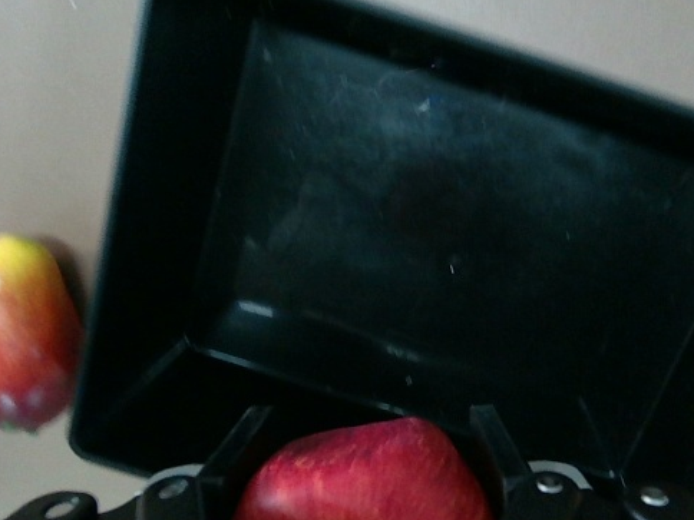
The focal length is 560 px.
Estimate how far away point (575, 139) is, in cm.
31.3
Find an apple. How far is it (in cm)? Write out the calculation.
Location: (379, 490)
Opposite edges: (245, 487), (481, 487)
Span in pixels = 481 - 245 = 236 px
Actual span ≈ 5.5 cm
Distance from the camera = focal length * actual span / span in pixels = 560 * 5.5 / 236 = 13.1 cm
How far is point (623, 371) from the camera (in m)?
0.348
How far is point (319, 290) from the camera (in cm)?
34.7
